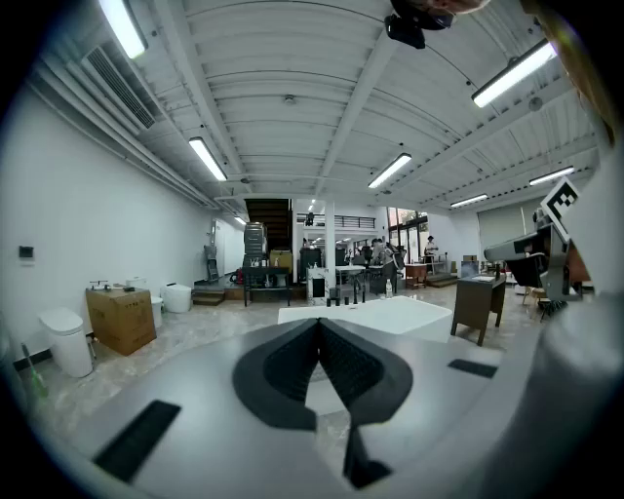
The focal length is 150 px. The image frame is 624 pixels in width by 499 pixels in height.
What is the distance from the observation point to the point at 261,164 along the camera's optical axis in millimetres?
2579

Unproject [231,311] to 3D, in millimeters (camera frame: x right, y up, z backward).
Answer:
(-1649, -1267, -2521)

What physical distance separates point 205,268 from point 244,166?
3.228m

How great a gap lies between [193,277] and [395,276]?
5.316m

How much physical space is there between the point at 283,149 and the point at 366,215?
14.424 feet

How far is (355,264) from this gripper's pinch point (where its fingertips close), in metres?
4.712

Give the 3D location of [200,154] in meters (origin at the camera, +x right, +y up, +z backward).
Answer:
(-1.640, 1.318, -1.567)

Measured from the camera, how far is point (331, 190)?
390.1 centimetres

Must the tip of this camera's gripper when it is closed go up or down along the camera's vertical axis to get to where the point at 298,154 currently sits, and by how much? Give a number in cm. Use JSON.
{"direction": "up", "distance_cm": 170.6}

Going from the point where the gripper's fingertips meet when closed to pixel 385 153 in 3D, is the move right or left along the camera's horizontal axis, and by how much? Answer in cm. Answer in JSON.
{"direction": "right", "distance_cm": 124.0}

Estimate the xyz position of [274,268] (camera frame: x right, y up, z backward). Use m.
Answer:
(-0.877, -0.460, -3.043)

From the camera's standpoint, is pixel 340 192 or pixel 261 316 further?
pixel 340 192

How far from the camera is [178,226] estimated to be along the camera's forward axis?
265.3 cm

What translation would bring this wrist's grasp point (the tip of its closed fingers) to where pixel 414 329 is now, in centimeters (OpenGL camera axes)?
(68.8, -53.2, -72.9)

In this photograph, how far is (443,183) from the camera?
9.680 ft

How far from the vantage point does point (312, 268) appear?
129.29 inches

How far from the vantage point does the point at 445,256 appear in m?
4.870

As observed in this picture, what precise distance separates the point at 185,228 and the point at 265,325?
304.7 centimetres

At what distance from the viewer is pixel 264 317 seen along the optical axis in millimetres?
2381

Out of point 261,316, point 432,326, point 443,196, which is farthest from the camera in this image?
point 443,196

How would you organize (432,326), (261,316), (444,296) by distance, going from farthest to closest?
(444,296) → (261,316) → (432,326)

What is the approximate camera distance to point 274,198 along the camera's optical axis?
376.2cm

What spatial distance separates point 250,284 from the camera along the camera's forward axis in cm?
328.0

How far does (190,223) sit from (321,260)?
11.863 ft

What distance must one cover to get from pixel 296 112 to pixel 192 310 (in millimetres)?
3797

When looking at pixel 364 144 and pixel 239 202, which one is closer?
pixel 364 144

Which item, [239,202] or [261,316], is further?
[239,202]
